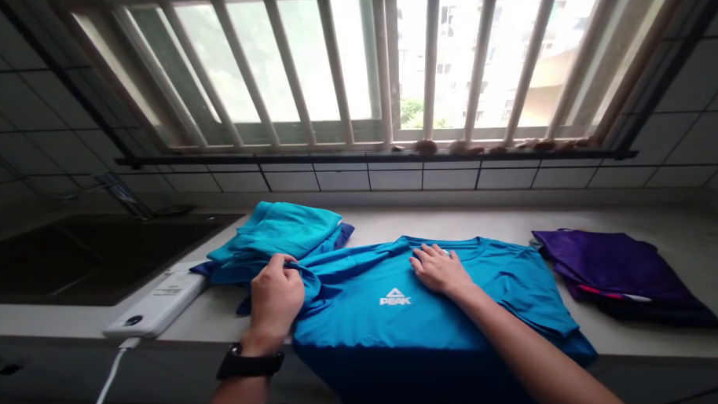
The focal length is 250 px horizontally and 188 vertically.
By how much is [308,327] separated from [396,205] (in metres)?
0.52

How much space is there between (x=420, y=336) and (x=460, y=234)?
0.33 meters

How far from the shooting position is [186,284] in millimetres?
440

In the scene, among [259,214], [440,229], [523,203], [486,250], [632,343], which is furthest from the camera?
[523,203]

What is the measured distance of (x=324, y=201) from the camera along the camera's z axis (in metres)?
0.79

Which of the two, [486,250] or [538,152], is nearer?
[486,250]

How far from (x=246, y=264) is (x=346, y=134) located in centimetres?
47.3

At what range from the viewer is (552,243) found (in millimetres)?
417

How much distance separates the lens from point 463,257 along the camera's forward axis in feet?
1.47

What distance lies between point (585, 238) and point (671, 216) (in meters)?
0.41

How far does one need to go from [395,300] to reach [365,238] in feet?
0.71

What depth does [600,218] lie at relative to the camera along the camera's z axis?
0.56m

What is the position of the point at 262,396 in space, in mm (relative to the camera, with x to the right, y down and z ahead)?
(-102, 264, 226)

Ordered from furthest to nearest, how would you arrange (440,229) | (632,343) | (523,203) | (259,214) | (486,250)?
(523,203) → (440,229) → (259,214) → (486,250) → (632,343)

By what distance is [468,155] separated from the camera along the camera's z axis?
63.6cm

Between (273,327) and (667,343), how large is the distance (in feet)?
1.64

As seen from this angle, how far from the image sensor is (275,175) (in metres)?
0.78

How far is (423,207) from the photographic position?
739 mm

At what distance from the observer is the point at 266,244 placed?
1.331 feet

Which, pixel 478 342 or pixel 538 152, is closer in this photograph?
pixel 478 342

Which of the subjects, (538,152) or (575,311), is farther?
(538,152)

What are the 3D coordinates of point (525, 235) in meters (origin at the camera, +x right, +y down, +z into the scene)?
(0.376, 0.097, 0.502)

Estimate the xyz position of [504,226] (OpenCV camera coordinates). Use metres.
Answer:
(0.356, 0.075, 0.556)
